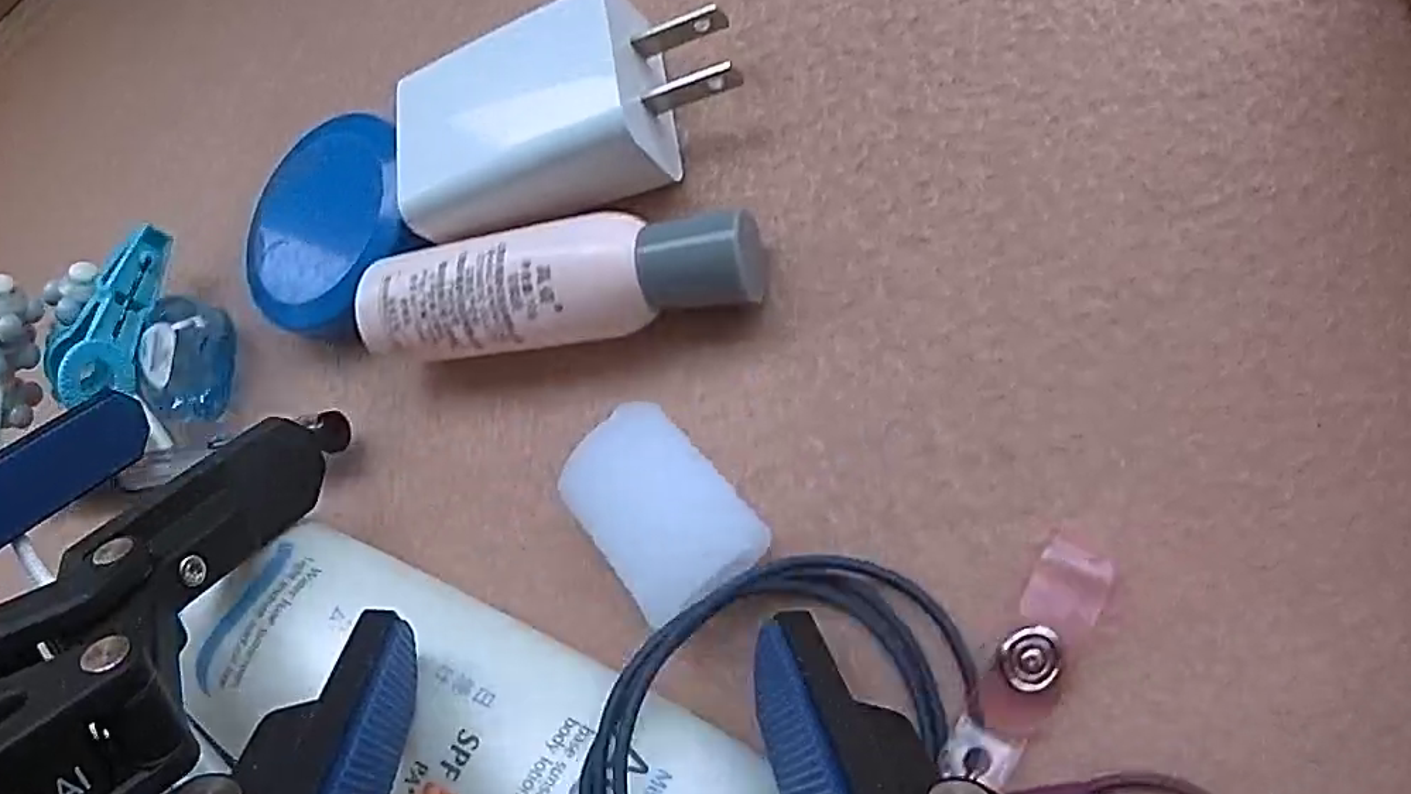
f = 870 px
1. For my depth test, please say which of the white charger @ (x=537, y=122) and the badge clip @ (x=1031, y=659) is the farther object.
the white charger
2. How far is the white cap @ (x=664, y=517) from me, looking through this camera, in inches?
~4.8 in
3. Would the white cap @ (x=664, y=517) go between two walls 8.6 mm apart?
nope
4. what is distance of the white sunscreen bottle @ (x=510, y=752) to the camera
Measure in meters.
~0.111 m
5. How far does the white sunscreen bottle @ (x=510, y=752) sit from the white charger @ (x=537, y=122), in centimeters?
~9.6 cm
